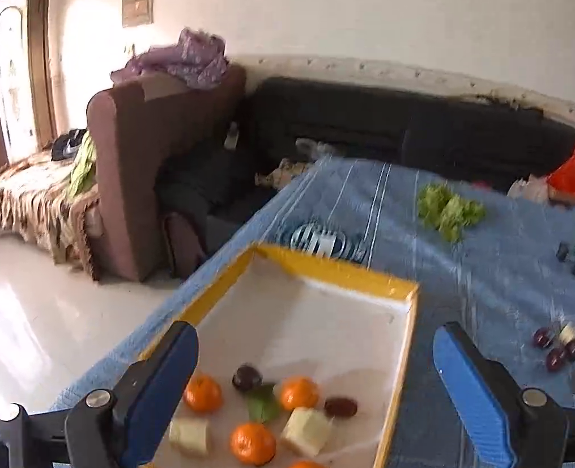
distance from pixel (159, 81) to the green leaf @ (263, 403) is roughly 138.2 centimetres
The green leaf @ (263, 403) appears at a camera distance of 29.6 centimetres.
Along the camera's viewing axis, pixel (442, 227) is 59.0 centimetres out.
From pixel (209, 321) to pixel (104, 252) it is 141.2 centimetres.
From where the picture was taken, the tray @ (392, 289) is about 42.1 centimetres away.
In terms of distance to the camera, between the blue cloth @ (489, 280) and pixel (104, 252) the larger belongs to pixel (104, 252).
The 3D distance between the tray @ (392, 289) and the blue cloth @ (489, 280) comes to 17.7 centimetres.
